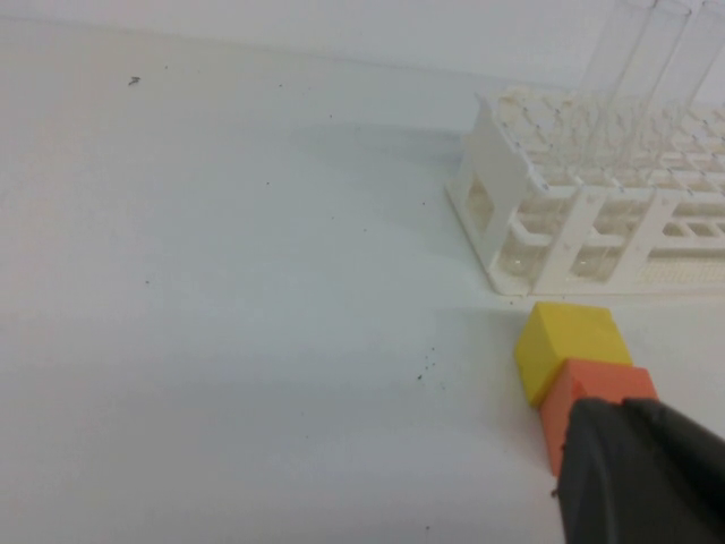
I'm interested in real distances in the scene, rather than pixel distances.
Query: Calculate the distance from point (689, 512) to point (420, 364).
Result: 9.1 inches.
Query: Locate the yellow block and estimate the distance from the camera (inches).
Result: (566, 341), 11.2 inches
Query: Is it point (390, 455) or point (568, 490) that's closer to the camera?
Result: Point (568, 490).
Query: Find the counter. Give the pixel, then the depth in inches.
Result: (228, 341), 11.8 inches
